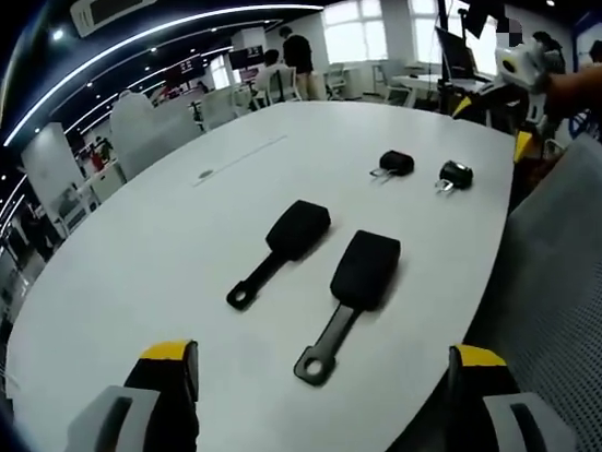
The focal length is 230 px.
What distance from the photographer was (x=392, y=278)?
220mm

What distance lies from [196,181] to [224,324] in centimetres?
40.4

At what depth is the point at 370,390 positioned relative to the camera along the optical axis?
5.69 inches

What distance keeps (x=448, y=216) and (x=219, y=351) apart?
0.321 meters

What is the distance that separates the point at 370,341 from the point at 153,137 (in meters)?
1.240

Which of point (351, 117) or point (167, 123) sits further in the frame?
point (167, 123)

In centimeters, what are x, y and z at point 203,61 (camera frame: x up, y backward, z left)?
(324.5, -344.9, 199.8)

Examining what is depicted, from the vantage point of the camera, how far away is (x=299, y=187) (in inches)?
15.27

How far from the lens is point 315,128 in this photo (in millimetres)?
634

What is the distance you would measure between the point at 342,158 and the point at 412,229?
0.232 meters

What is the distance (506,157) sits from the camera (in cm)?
36.0

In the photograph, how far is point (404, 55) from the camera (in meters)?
3.088

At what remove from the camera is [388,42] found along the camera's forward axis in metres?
3.082

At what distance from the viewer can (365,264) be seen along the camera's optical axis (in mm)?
206

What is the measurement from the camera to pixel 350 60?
364.4 cm

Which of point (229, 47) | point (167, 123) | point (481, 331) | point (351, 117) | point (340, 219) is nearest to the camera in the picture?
point (481, 331)

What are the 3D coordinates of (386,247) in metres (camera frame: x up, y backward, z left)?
(-0.020, -0.212, -0.082)

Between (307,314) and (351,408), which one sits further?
(307,314)

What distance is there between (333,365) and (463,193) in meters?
0.310

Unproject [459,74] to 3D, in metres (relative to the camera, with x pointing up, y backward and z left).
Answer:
(0.645, -0.641, -0.635)

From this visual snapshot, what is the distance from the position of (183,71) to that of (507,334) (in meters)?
5.102

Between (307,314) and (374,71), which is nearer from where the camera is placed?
(307,314)

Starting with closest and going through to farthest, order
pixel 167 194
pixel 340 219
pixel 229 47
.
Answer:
pixel 340 219, pixel 167 194, pixel 229 47
